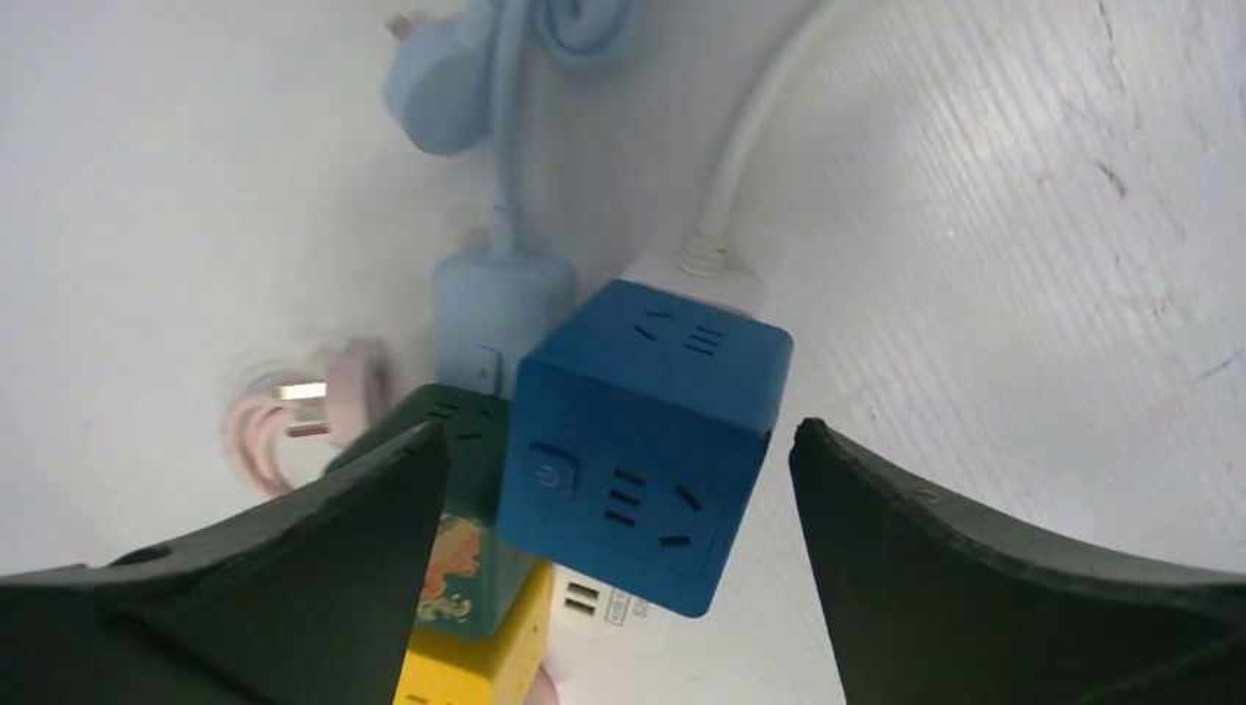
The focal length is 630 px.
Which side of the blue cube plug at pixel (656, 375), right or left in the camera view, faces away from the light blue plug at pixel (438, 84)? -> right
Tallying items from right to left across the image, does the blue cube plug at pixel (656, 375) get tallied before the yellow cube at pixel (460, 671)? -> yes
